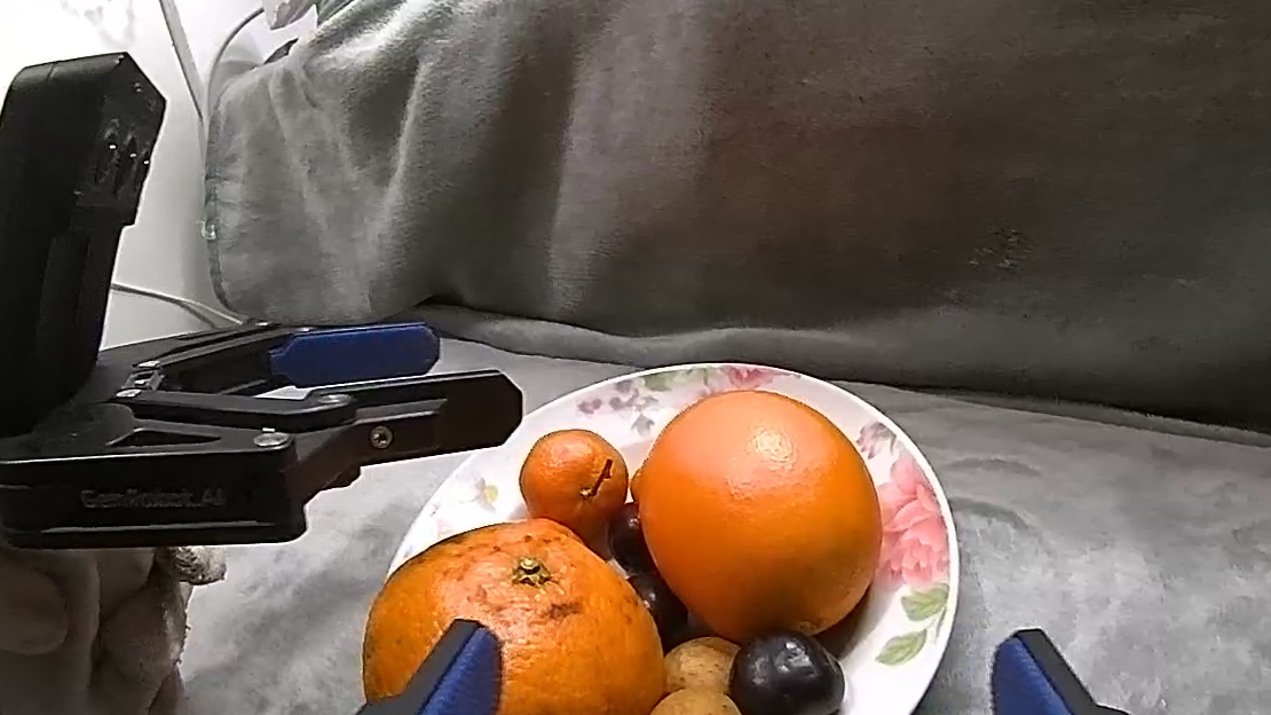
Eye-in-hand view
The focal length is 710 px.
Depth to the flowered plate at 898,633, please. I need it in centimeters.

Roughly 17.4 centimeters.

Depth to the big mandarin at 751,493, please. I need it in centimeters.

Roughly 16.8 centimeters.

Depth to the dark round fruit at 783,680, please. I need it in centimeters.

Roughly 15.6 centimeters.

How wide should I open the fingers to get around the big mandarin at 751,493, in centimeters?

Roughly 6.1 centimeters.

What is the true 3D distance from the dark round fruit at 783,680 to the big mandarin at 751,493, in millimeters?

Roughly 45 millimeters.

